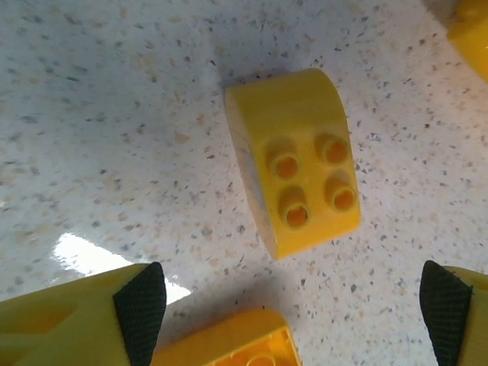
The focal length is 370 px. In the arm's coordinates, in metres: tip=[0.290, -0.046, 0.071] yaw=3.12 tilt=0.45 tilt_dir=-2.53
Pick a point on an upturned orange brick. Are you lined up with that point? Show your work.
Upturned orange brick: at (232, 352)
Where the gripper would land: (259, 231)
Error right in the image ≈ -0.009 m
Error up in the image ≈ -0.050 m
Image right, in the arm's axes = (cos(yaw), sin(yaw)) = (cos(3.12), sin(3.12)) = (-1.000, 0.022)
Image up, in the arm's axes = (-sin(yaw), cos(yaw)) = (-0.022, -1.000)
Move = error right * image right + error up * image up = -0.009 * (-1.000, 0.022) + (-0.050) * (-0.022, -1.000) = (0.010, 0.050) m
Goal = tip + move = (0.290, -0.046) + (0.010, 0.050) = (0.300, 0.004) m
Distance to move = sqrt(0.010^2 + 0.050^2) = 0.051 m
Lined up (within 0.02 m)? 0.051 >= 0.02, so no
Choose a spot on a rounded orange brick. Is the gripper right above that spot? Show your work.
Rounded orange brick: at (293, 159)
Where the gripper would land: (259, 231)
Error right in the image ≈ 0.008 m
Error up in the image ≈ 0.026 m
Image right, in the arm's axes = (cos(yaw), sin(yaw)) = (cos(3.12), sin(3.12)) = (-1.000, 0.022)
Image up, in the arm's axes = (-sin(yaw), cos(yaw)) = (-0.022, -1.000)
Move = error right * image right + error up * image up = 0.008 * (-1.000, 0.022) + 0.026 * (-0.022, -1.000) = (-0.009, -0.026) m
Goal = tip + move = (0.290, -0.046) + (-0.009, -0.026) = (0.281, -0.072) m
Distance to move = sqrt((-0.009)^2 + (-0.026)^2) = 0.028 m
Lined up (within 0.02 m)? 0.028 >= 0.02, so no
